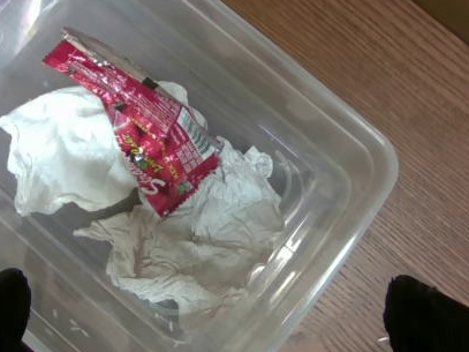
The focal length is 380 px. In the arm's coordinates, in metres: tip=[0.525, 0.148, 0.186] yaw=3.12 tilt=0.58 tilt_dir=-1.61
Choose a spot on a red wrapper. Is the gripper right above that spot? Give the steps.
Red wrapper: pixel (167, 145)
Where the gripper would land: (202, 236)
Error right in the image ≈ -0.024 m
Error up in the image ≈ 0.060 m
Image right, in the arm's axes = (cos(yaw), sin(yaw)) = (cos(3.12), sin(3.12)) = (-1.000, 0.022)
Image up, in the arm's axes = (-sin(yaw), cos(yaw)) = (-0.022, -1.000)
Move = error right · image right + error up · image up = -0.024 · (-1.000, 0.022) + 0.060 · (-0.022, -1.000) = (0.023, -0.061) m
Target = tip + move = (0.525, 0.148) + (0.023, -0.061) = (0.548, 0.087) m
Length of the move = √(0.023² + (-0.061)²) = 0.065 m
Lined up (within 0.02 m)? 0.065 ≥ 0.02, so no
